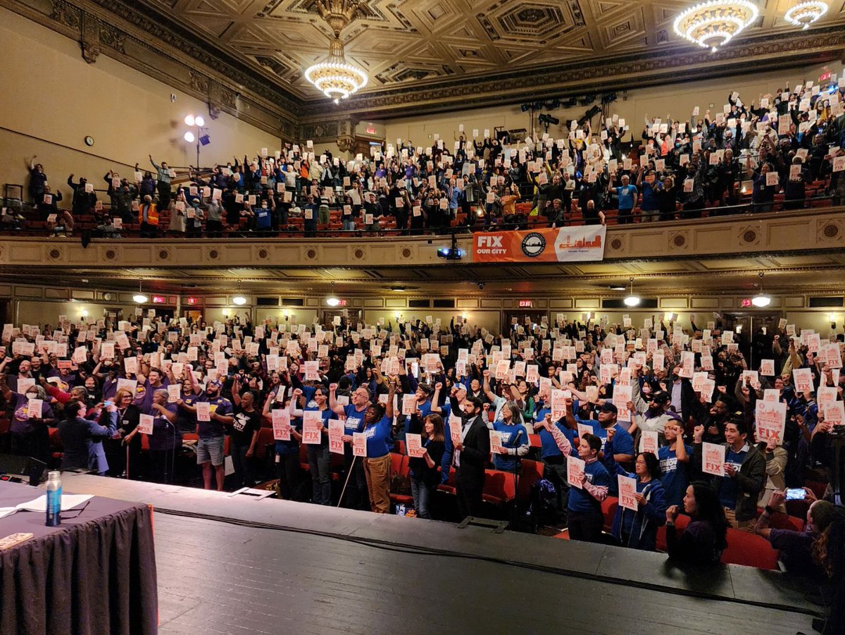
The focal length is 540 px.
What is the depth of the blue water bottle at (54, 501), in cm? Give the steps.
Endpoints: (54, 470), (53, 526)
Actual size ≈ 28.7 cm
Size in pixels = √((54 − 53)² + (526 − 470)²) = 56 px
Distance = focal length × actual size / size in pixels = 540 × 28.7 / 56 = 276.8 cm
